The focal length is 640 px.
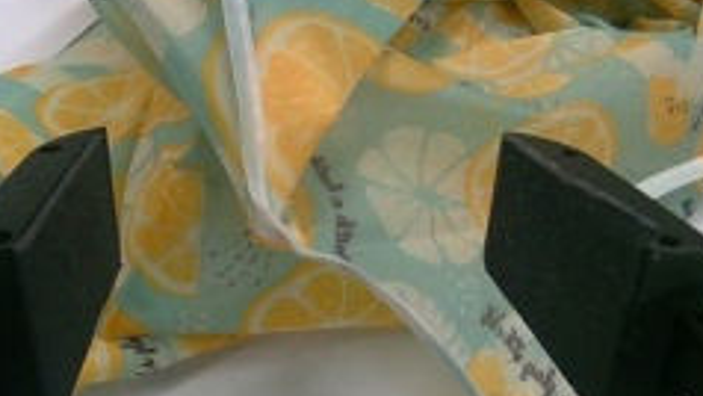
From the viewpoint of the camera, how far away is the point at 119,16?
140 mm

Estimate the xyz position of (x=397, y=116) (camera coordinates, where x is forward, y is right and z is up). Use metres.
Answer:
(0.167, 0.011, 0.021)

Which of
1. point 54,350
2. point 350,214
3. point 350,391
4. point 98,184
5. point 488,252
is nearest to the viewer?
point 54,350

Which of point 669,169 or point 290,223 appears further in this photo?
point 669,169

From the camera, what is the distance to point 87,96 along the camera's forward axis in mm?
193

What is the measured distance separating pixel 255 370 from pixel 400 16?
105 mm

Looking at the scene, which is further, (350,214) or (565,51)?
(565,51)

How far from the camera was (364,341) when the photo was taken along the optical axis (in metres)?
0.195

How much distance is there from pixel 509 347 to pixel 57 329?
124 millimetres

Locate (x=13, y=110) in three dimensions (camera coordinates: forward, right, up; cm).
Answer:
(17.8, -10.1, 2.6)

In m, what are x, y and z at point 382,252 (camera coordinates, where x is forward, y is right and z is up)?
(0.156, 0.007, -0.013)

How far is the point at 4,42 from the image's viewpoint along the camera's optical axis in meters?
0.234

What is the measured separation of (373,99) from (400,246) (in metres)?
0.037

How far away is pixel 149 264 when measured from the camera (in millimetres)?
154

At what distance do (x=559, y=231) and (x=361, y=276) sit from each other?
0.151 ft

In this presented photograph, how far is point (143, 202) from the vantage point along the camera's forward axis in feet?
0.495

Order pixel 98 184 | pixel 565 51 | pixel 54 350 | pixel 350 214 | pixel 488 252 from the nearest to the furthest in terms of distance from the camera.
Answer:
pixel 54 350 < pixel 98 184 < pixel 488 252 < pixel 350 214 < pixel 565 51

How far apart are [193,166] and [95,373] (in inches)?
2.44

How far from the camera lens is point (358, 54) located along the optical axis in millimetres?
151

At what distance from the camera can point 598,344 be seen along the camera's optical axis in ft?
0.296

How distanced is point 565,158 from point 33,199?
0.259ft

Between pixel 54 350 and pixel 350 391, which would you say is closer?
pixel 54 350

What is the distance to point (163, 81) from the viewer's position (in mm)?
143
